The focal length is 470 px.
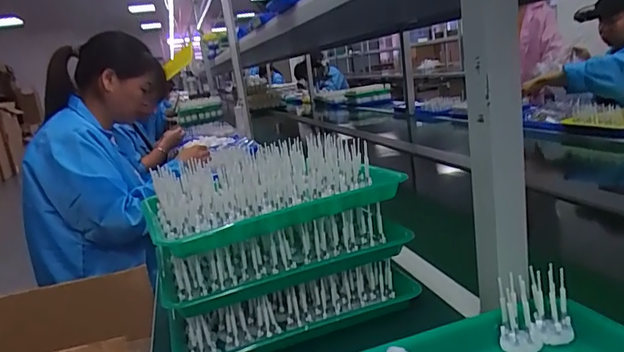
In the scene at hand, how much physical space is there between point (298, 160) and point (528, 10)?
195.7cm

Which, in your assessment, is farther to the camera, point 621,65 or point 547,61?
point 547,61

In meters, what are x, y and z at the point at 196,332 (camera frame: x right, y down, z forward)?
(-0.143, 0.194, 0.582)

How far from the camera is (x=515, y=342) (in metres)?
0.468

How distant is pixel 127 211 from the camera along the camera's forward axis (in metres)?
1.152

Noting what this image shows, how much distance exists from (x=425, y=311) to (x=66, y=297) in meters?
0.865

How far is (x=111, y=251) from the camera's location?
1.169 m

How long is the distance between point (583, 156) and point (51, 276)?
1666mm

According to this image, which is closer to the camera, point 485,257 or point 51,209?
point 485,257

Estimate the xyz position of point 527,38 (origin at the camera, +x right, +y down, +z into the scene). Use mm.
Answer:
(1065, -677, 2324)

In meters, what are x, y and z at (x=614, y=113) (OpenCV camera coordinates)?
(0.996, -0.206, 1.552)

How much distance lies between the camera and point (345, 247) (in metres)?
0.640

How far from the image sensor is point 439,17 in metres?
2.007

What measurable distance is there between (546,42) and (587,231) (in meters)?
0.995

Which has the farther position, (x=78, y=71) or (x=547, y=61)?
(x=547, y=61)

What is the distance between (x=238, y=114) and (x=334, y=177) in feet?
6.280

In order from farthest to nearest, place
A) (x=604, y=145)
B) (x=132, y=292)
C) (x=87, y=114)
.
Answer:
(x=604, y=145)
(x=87, y=114)
(x=132, y=292)

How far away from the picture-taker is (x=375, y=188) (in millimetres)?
605

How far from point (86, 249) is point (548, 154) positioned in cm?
169.0

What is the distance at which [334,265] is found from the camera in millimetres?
600

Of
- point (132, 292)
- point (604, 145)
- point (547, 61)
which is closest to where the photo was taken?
point (132, 292)

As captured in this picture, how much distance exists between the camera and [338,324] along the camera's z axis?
1.984 ft

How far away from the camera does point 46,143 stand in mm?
1144
